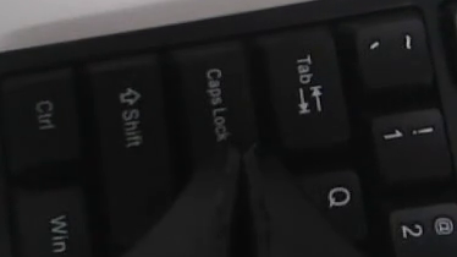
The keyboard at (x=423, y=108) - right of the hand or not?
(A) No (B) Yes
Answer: B
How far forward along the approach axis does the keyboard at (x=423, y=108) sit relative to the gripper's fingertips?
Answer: 1.5 centimeters
